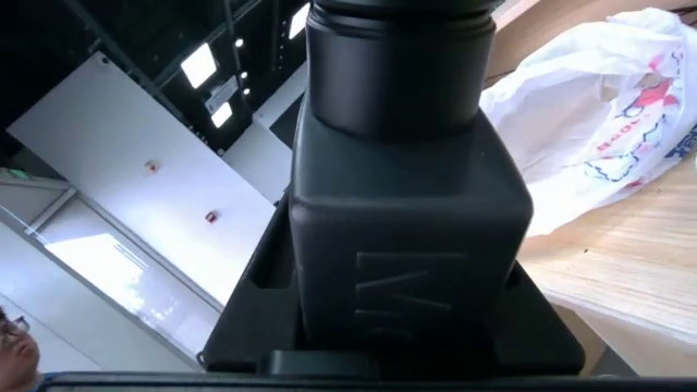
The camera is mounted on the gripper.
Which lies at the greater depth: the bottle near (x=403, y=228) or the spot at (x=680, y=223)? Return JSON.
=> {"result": "spot at (x=680, y=223)"}
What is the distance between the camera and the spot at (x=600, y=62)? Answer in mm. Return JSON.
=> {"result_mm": 479}
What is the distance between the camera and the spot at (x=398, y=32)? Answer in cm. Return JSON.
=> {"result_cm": 5.4}
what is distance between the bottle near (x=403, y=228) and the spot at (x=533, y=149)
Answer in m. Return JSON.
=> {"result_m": 0.587}
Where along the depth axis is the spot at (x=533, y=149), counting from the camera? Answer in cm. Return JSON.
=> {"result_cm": 56.0}
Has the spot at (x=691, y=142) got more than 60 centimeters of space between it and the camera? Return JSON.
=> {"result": false}
